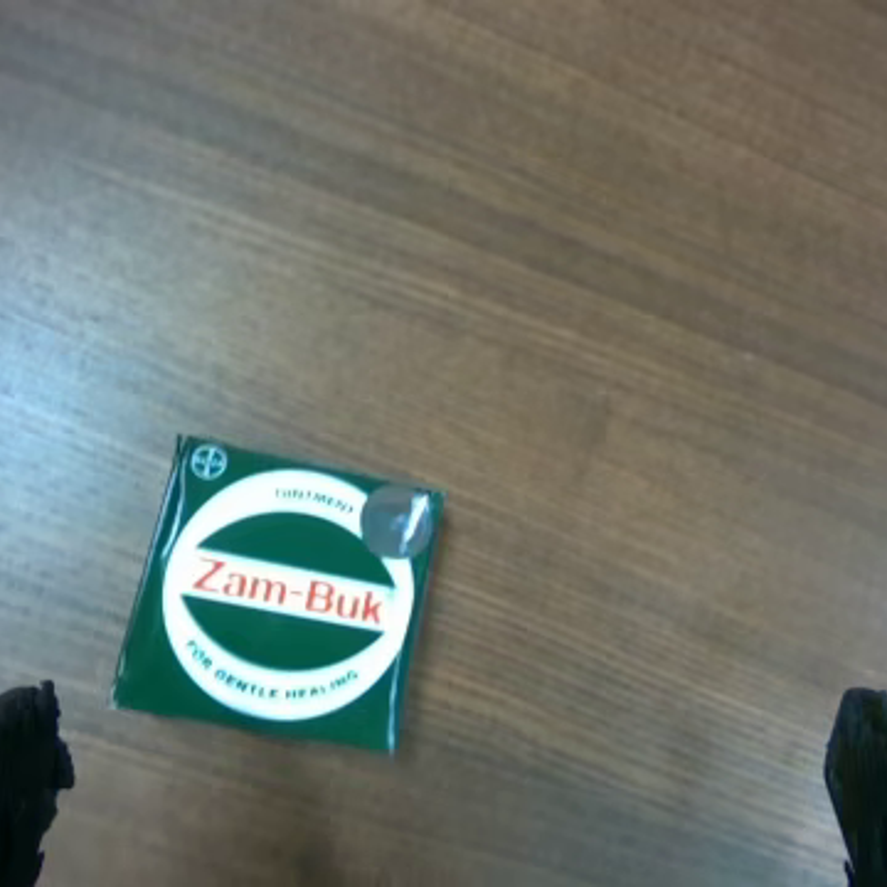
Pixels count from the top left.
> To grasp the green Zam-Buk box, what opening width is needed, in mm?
63 mm, roughly.
